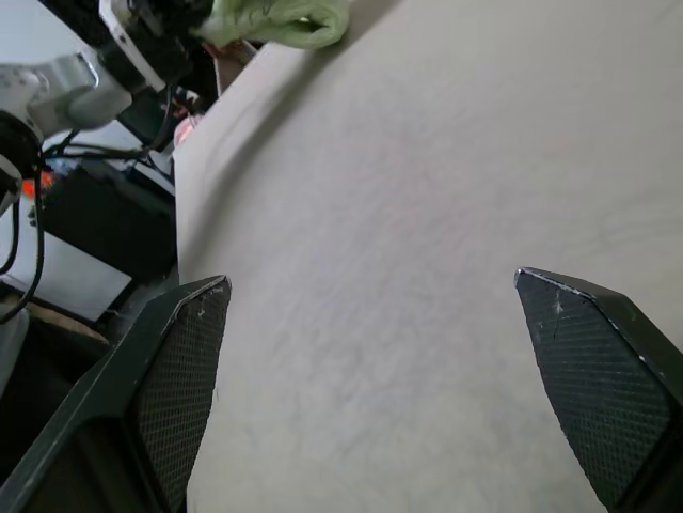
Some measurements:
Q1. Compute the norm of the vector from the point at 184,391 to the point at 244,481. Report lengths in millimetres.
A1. 135 millimetres or so.

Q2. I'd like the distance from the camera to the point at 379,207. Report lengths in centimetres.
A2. Roughly 20.9 centimetres from the viewpoint.

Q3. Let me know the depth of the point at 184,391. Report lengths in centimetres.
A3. Somewhere near 7.1 centimetres.

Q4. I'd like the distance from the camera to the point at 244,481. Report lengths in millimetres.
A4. It's about 183 millimetres away.

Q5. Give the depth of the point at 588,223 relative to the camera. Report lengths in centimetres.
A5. I'd estimate 13.0 centimetres.

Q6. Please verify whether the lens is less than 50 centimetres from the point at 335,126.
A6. Yes

